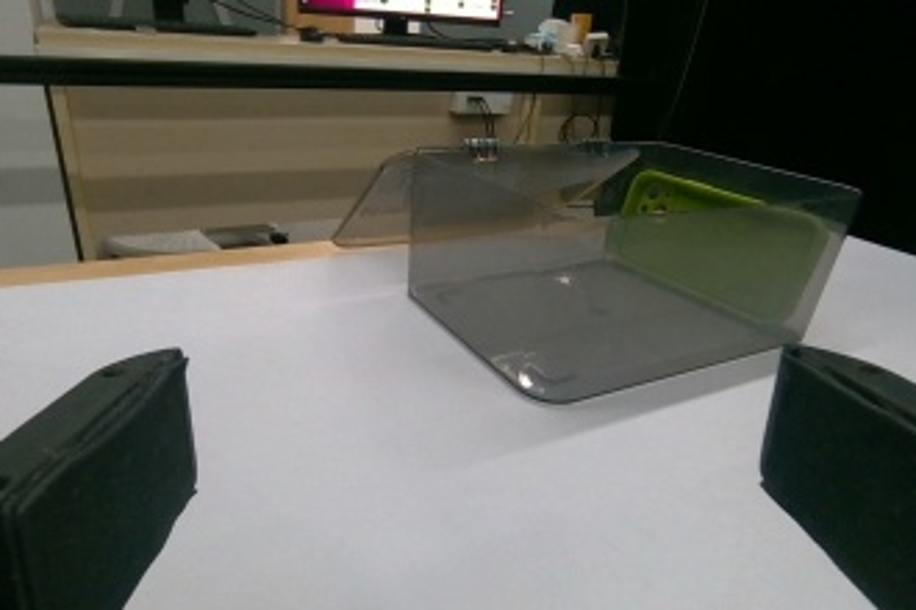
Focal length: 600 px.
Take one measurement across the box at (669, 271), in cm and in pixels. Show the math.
Actual size: about 25.6 cm
Edges: (409, 271), (828, 271)
Apparent size = 828 - 409 = 419 px
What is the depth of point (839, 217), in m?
0.344
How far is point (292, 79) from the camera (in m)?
1.069
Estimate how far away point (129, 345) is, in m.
0.333
